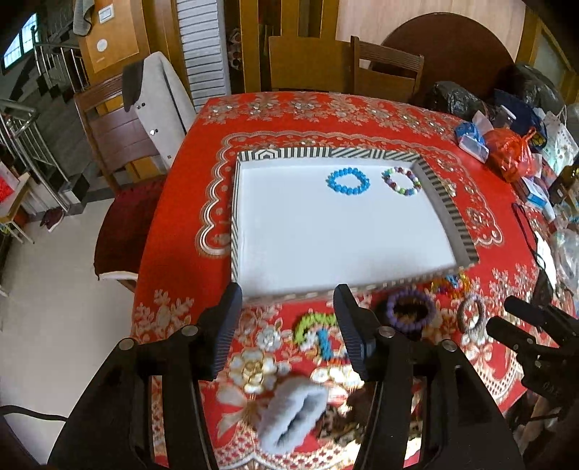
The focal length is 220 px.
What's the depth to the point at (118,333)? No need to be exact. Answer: 33 inches
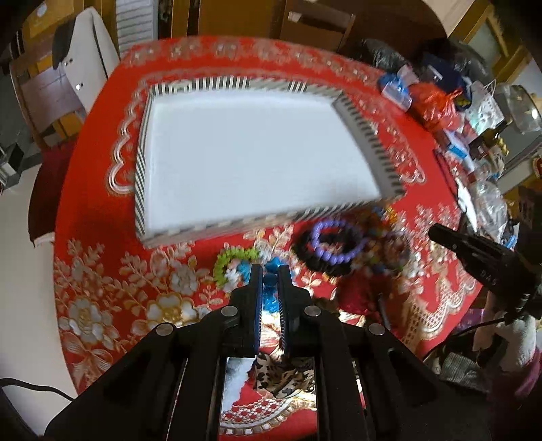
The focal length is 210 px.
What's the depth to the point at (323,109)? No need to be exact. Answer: 13 inches
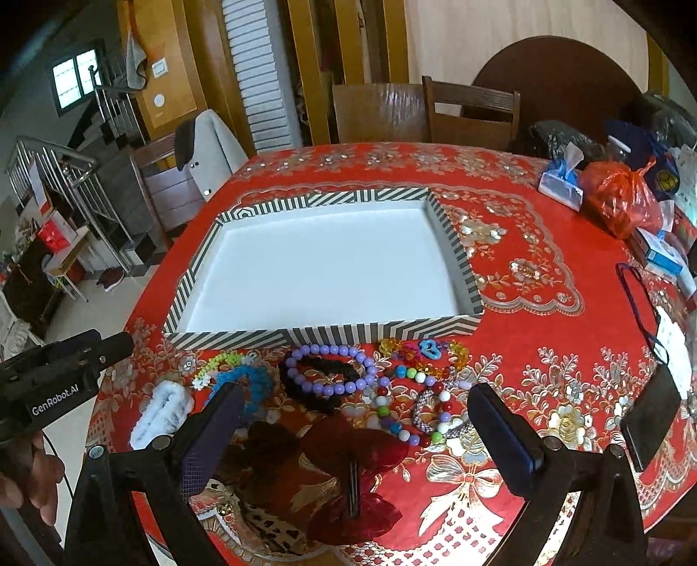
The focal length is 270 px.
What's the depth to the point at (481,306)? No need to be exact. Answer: 9 inches
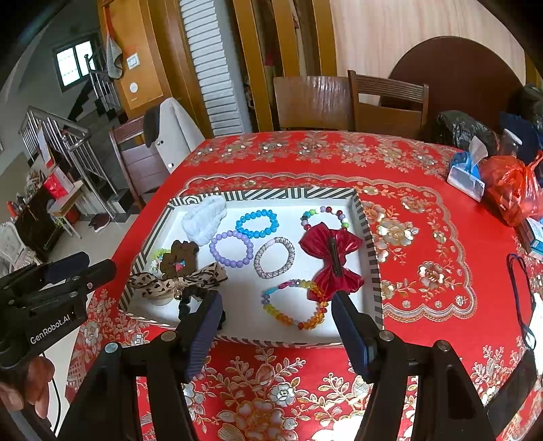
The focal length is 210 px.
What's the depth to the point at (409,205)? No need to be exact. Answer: 12 inches
